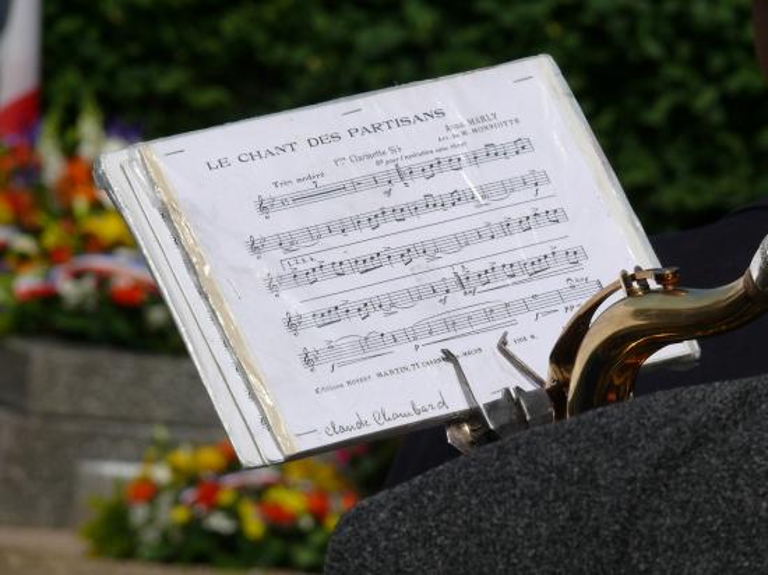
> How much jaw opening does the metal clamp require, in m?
~0.04 meters.
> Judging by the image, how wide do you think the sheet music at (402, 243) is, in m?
~0.18 meters.
